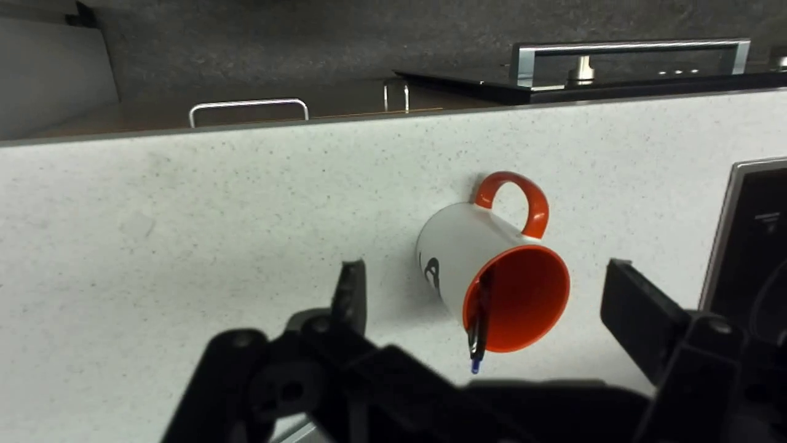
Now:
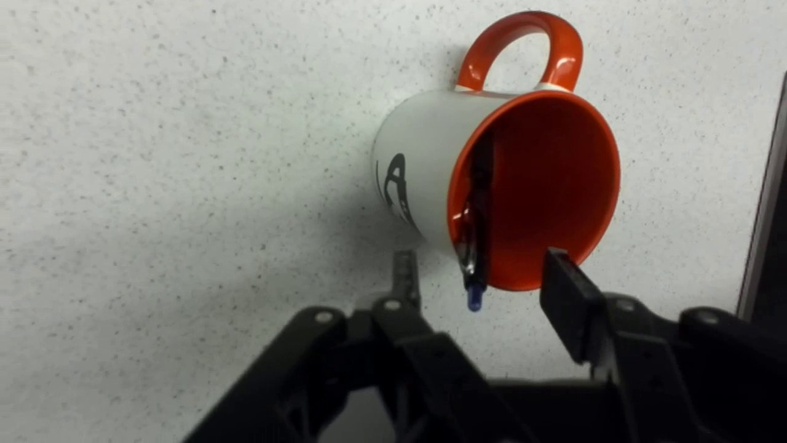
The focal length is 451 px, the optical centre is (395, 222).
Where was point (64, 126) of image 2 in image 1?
[236, 241]
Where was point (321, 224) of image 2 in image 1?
[382, 289]
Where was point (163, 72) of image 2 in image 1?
[291, 207]
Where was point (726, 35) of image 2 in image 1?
[681, 145]
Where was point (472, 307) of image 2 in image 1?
[473, 371]
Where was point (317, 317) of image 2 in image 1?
on the gripper
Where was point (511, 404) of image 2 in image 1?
on the gripper
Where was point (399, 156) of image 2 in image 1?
[435, 260]
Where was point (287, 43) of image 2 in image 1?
[365, 183]
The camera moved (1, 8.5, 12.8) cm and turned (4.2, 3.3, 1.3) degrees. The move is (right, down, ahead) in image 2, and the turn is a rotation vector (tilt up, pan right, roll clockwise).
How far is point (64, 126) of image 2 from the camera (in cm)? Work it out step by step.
Match in image 1: (236, 241)
Lens distortion: small
Corrected for the turn = (236, 241) rotated by (-4.2, -3.3, -1.3) degrees = (206, 279)
Shift in y = 279 - 126 = 153 px
Pixels from centre = 279 - 222 = 57 px
Depth = (focal length * move down - pixels from centre * move ahead) / shift = (451 * 8.5 - 57 * 12.8) / 153 = (3833.5 - 729.6) / 153 = 3103.9 / 153 = 20.3 cm
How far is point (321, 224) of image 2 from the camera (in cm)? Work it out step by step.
Match in image 1: (382, 289)
Lens distortion: small
Corrected for the turn = (382, 289) rotated by (-4.2, -3.3, -1.3) degrees = (357, 324)
Shift in y = 324 - 224 = 100 px
Pixels from centre = 324 - 222 = 102 px
Depth = (focal length * move down - pixels from centre * move ahead) / shift = (451 * 8.5 - 102 * 12.8) / 100 = (3833.5 - 1305.6) / 100 = 2527.9 / 100 = 25.3 cm
